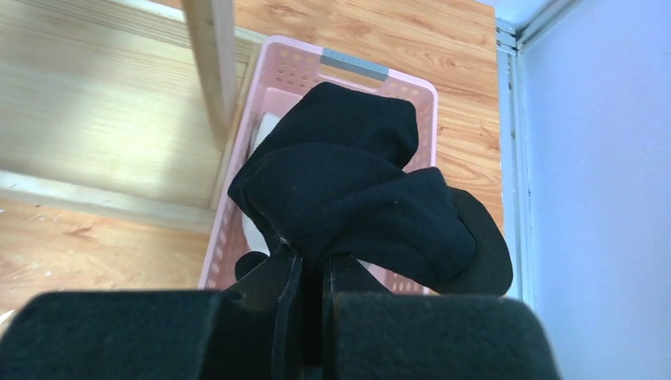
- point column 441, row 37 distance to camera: 55 cm
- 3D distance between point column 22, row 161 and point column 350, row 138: 37 cm
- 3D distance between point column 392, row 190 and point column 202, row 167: 31 cm
